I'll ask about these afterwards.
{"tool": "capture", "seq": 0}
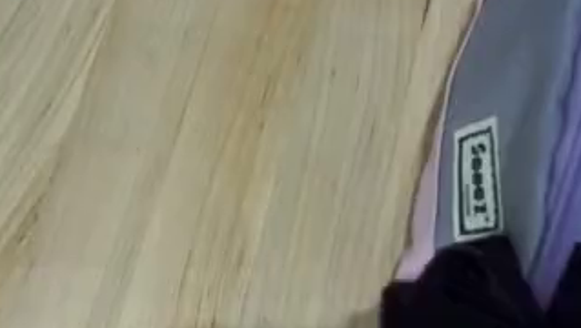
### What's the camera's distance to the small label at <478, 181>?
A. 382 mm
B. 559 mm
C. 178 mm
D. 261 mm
C

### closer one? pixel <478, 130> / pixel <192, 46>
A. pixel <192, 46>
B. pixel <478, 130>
B

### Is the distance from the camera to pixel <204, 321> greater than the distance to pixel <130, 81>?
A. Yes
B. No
B

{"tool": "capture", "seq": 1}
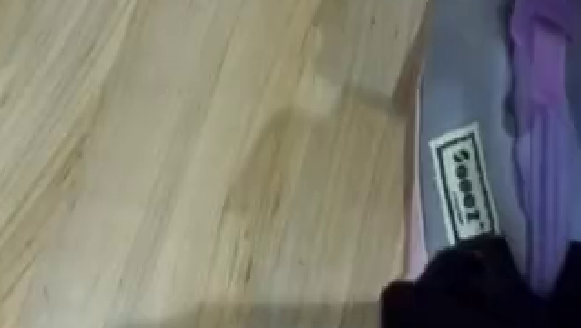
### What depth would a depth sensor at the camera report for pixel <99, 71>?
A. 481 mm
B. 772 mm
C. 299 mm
C

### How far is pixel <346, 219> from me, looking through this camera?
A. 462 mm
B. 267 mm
B

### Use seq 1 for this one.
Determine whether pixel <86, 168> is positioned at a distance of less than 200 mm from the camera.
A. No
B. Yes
A

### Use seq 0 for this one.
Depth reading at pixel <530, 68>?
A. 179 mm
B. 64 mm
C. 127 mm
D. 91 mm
A

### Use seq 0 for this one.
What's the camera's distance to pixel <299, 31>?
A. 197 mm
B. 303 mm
B

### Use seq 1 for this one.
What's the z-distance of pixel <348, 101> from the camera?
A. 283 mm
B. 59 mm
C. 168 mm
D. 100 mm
A

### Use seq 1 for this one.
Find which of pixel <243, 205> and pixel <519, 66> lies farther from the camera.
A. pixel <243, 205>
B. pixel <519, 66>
A

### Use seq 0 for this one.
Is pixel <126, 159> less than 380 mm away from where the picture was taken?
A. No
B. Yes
B

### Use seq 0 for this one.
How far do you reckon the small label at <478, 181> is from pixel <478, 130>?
16 mm.

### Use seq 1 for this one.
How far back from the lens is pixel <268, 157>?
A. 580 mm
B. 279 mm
B

